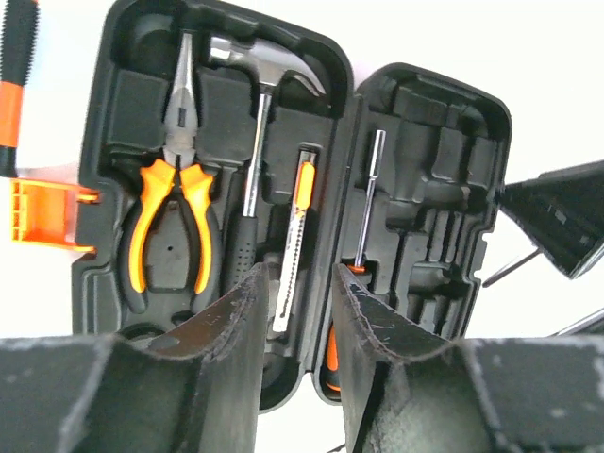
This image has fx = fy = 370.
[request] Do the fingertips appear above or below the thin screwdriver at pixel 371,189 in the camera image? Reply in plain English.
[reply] In the camera image, the fingertips are below the thin screwdriver at pixel 371,189.
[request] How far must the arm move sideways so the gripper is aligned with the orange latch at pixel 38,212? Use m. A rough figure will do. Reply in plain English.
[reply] The lateral offset of the orange latch at pixel 38,212 from the gripper fingertips is 0.15m left.
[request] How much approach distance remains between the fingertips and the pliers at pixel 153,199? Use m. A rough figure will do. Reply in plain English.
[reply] Measured along the approach axis, the fingertips are short of the pliers at pixel 153,199 by 0.06m.
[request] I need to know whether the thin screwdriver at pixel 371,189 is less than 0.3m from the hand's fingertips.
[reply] yes
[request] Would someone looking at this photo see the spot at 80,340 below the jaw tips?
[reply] Yes.
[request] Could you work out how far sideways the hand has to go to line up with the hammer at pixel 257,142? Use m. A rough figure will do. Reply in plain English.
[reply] The horizontal offset in the image from the tool tip to the hammer at pixel 257,142 is 0.03m left.
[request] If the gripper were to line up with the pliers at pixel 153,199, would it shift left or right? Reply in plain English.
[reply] Horizontally, the pliers at pixel 153,199 are offset from the gripper to the left.
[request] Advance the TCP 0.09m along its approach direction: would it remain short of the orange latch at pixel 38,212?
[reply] no
